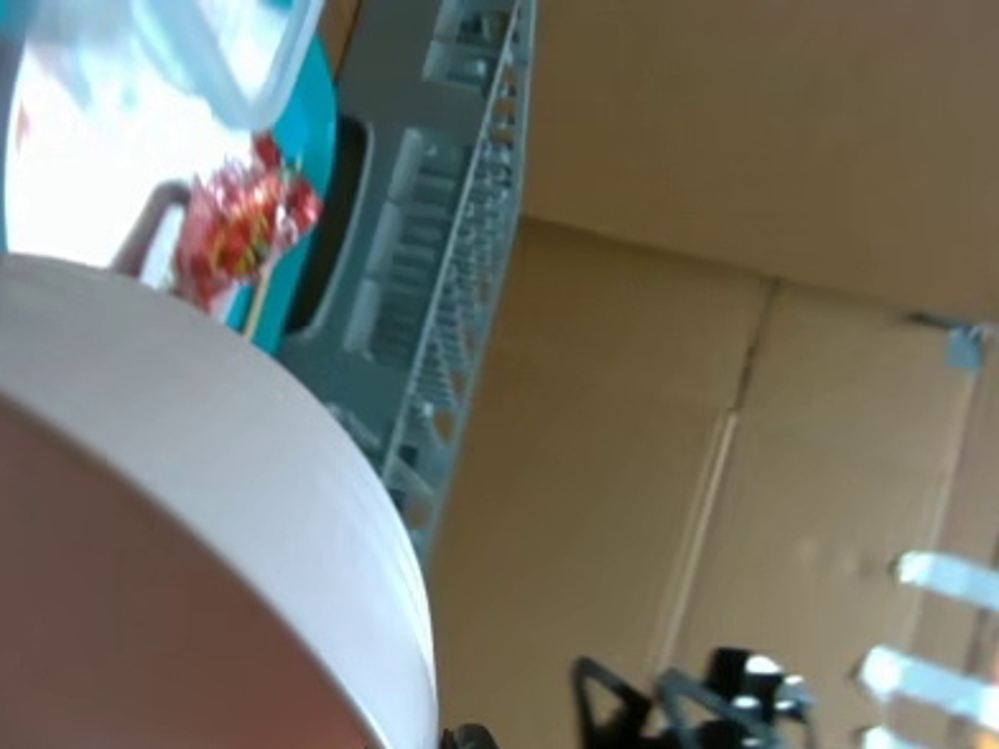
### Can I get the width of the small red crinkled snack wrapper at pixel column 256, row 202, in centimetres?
approximately 4.7 centimetres

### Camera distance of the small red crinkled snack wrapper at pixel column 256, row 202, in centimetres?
approximately 37.3 centimetres

